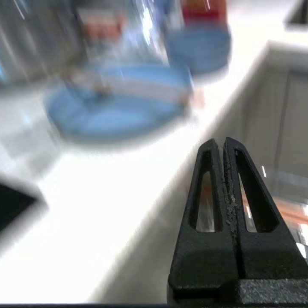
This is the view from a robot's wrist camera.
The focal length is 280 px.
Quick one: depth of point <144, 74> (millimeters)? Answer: 401 mm
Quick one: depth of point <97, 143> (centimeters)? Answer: 32.2 cm
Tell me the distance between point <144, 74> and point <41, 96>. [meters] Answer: 0.146 m
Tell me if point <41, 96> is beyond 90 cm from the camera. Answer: no
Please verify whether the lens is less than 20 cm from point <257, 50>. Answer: no
